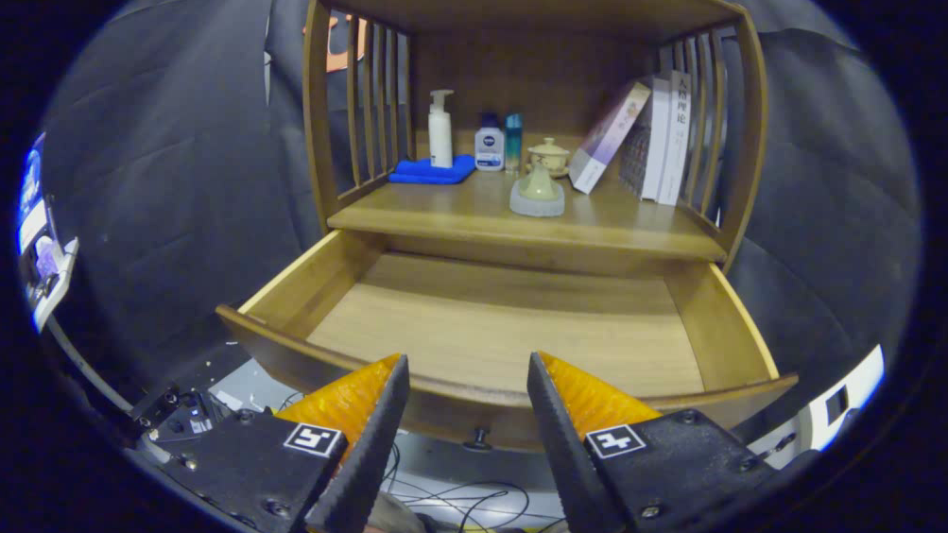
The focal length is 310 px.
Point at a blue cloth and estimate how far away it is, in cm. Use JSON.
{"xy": [414, 173], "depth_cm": 54.6}
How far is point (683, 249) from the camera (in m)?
0.300
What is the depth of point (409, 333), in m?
0.346
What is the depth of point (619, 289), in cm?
41.3
